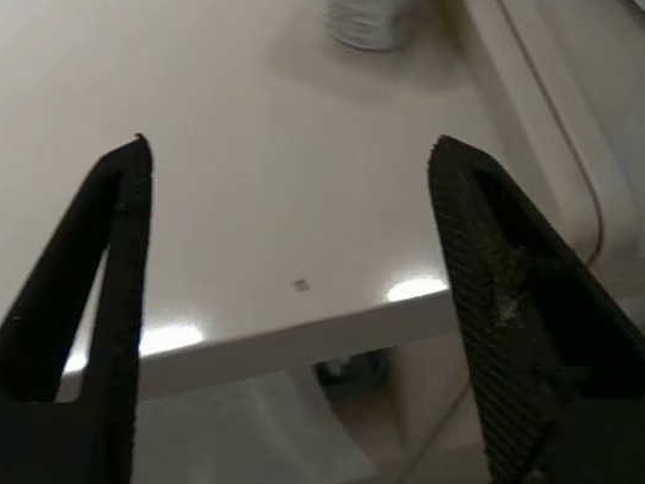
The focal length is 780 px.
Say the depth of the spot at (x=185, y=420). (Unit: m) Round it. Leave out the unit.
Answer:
0.72
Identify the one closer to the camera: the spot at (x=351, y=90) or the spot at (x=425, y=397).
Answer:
spot at (x=351, y=90)
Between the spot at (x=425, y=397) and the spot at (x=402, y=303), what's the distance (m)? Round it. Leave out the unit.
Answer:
0.38
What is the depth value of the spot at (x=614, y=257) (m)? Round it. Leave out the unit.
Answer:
0.36
